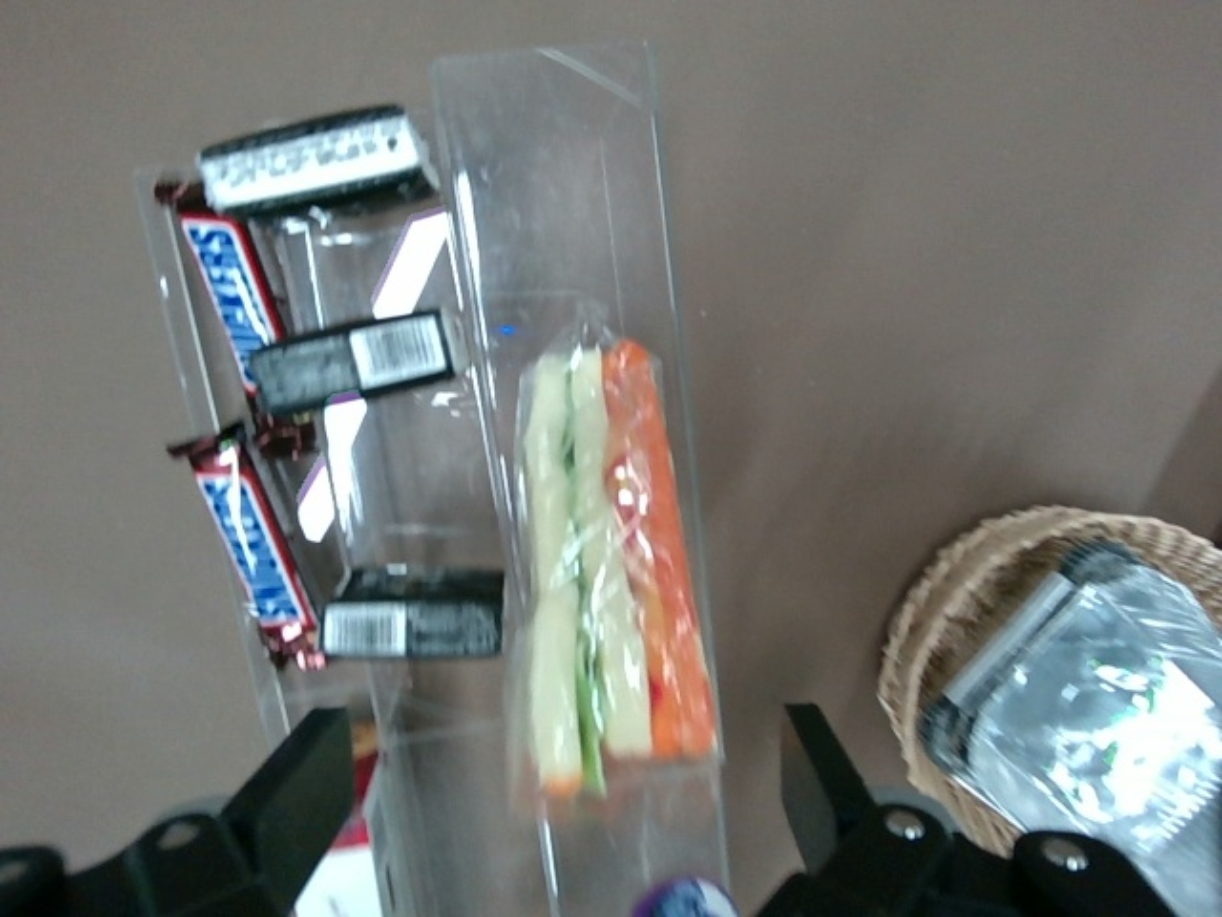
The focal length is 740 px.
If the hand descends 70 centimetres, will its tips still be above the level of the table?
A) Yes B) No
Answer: B
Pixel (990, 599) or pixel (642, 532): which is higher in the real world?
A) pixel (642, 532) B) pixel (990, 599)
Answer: A
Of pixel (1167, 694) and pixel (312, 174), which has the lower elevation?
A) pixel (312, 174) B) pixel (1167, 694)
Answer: B
